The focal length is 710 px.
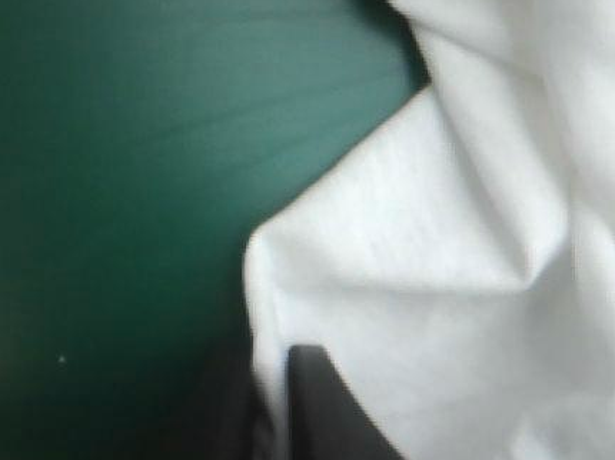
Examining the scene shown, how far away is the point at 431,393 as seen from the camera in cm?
12.7

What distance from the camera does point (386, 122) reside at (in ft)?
0.415

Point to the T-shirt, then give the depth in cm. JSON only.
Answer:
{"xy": [504, 260], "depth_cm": 12.6}

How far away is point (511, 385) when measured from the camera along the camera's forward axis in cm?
12.7

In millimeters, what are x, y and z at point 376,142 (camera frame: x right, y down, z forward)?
(12, -16, 126)

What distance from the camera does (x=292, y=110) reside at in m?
0.123

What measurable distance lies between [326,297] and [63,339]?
45mm

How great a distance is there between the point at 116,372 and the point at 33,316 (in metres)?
0.017

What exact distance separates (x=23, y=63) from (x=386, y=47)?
6.3 cm

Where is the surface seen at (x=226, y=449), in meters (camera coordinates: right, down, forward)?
(-0.010, 0.026, 0.085)

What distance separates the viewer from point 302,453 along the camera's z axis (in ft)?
0.301

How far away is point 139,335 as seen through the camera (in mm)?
119

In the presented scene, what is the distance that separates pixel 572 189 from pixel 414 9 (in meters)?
0.042

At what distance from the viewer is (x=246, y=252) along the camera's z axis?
119 mm

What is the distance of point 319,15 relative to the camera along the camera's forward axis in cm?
12.4
